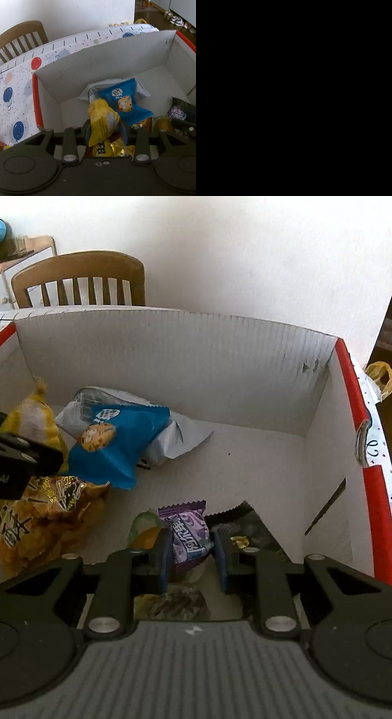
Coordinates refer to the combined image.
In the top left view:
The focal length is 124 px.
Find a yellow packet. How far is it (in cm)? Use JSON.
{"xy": [103, 119], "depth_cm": 13.1}
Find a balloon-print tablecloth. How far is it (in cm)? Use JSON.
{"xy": [13, 84], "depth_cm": 28.3}
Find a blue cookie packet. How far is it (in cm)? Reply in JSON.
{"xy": [124, 100], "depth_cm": 17.6}
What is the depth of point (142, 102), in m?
0.233
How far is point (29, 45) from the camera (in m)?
0.576
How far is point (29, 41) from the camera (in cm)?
55.7
